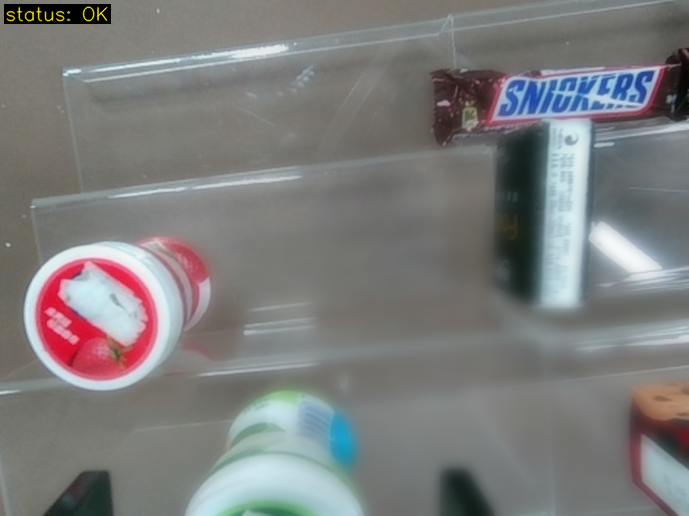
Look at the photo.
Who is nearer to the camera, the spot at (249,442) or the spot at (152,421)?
The spot at (249,442).
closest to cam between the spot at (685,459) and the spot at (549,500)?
The spot at (685,459).
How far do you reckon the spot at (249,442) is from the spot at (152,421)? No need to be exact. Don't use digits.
Seven centimetres.
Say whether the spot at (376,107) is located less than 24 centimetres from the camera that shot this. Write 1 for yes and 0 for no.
0
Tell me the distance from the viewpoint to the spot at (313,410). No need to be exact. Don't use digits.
Twenty-one centimetres.
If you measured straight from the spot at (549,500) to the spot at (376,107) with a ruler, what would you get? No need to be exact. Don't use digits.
Twenty-four centimetres.
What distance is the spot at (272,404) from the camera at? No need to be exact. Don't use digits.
Twenty-one centimetres.
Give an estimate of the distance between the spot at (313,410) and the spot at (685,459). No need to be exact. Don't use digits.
Thirteen centimetres.
